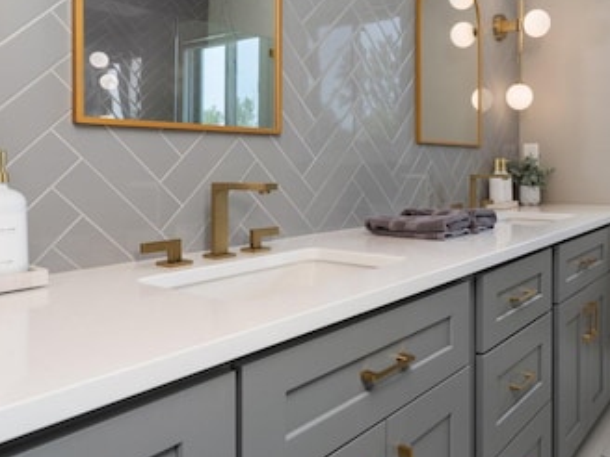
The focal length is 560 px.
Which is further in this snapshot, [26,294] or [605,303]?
[605,303]

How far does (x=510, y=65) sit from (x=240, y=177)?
179 centimetres

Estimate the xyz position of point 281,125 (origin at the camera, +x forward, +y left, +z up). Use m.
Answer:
(1.55, 0.06, 0.28)

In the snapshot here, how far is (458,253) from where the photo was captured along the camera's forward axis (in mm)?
1262

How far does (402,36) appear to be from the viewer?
1963mm

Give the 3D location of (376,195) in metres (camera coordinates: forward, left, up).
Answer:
(1.89, -0.25, 0.11)

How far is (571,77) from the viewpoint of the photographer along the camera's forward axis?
2544 mm

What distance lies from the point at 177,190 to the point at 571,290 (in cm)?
125

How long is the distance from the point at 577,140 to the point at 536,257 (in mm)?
1384

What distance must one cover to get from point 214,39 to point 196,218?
0.43 meters

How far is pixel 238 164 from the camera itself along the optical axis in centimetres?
147

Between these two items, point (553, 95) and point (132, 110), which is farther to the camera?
point (553, 95)

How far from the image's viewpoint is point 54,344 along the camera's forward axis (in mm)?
734

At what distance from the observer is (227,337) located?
2.37 ft

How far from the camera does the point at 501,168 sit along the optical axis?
2.44m

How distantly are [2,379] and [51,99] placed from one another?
690mm

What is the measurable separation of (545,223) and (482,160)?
69 centimetres

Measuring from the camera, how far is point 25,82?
44.4 inches

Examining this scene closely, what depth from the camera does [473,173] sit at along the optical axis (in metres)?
2.40

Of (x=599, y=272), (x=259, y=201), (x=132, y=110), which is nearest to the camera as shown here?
(x=132, y=110)

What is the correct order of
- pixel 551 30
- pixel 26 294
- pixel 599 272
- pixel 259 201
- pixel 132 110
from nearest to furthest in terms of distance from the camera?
1. pixel 26 294
2. pixel 132 110
3. pixel 259 201
4. pixel 599 272
5. pixel 551 30

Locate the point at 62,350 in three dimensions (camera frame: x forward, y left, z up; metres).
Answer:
(0.71, 0.26, -0.13)

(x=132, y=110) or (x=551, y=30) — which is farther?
(x=551, y=30)
